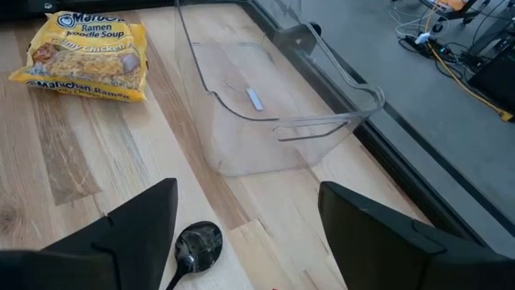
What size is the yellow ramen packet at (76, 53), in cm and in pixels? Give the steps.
Physical span: about 12.9 cm
Edges: (28, 48), (145, 61)
Span in the image = sqrt((145 - 28)^2 + (61 - 48)^2) = 118 px
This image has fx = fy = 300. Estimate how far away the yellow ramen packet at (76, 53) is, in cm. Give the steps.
Distance = focal length * physical span / span in the image = 300 * 12.9 / 118 = 32.8 cm
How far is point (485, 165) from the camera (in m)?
1.802
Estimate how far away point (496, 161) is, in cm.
184.6
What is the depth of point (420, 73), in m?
2.327
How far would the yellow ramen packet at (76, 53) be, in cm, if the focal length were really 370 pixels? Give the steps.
Distance = focal length * physical span / span in the image = 370 * 12.9 / 118 = 40.4 cm
